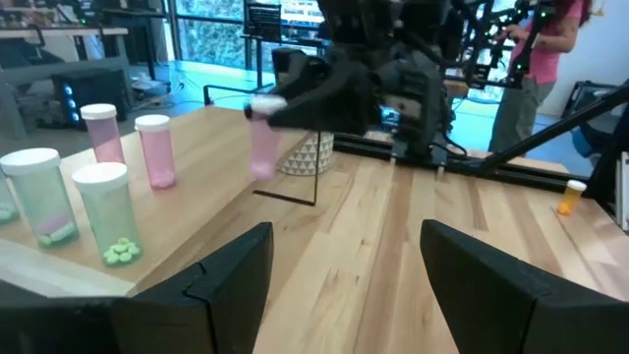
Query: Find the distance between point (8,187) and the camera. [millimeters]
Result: ~222 mm
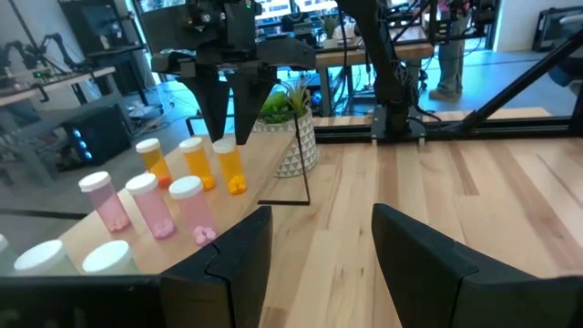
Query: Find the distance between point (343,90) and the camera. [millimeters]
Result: ~2869 mm
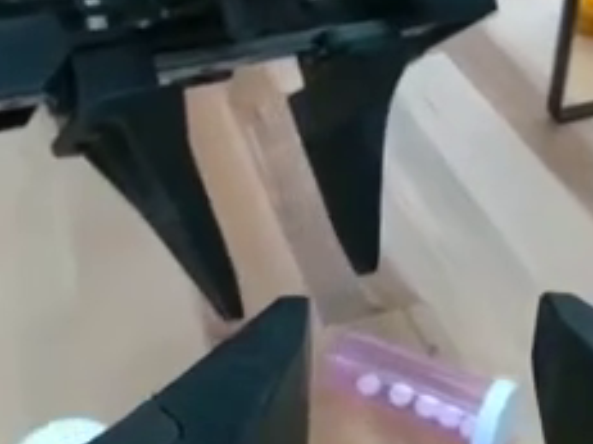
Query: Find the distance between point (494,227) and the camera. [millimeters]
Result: ~360 mm
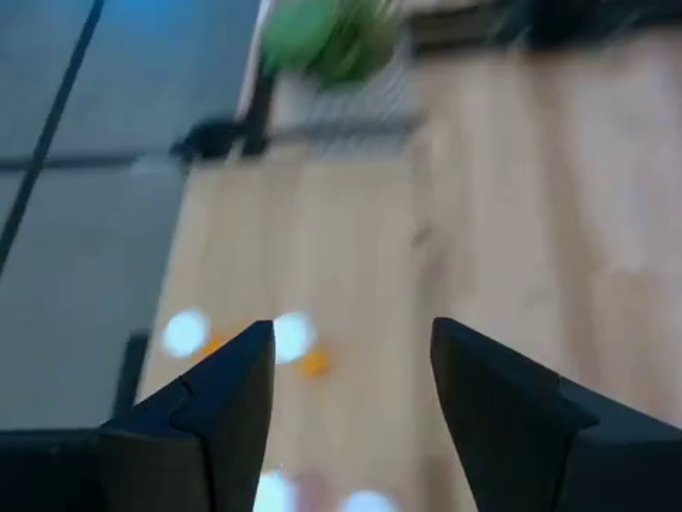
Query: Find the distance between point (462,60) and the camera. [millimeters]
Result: ~573 mm
